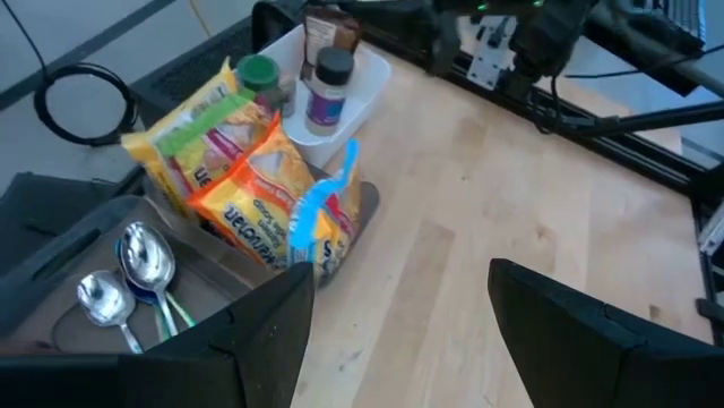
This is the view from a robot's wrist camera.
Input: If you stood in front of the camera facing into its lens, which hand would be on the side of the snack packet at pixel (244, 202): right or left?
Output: right
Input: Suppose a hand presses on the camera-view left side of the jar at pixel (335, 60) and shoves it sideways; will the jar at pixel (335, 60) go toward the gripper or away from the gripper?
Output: toward the gripper
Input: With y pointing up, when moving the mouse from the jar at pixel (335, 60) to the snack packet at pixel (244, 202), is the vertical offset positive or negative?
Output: negative
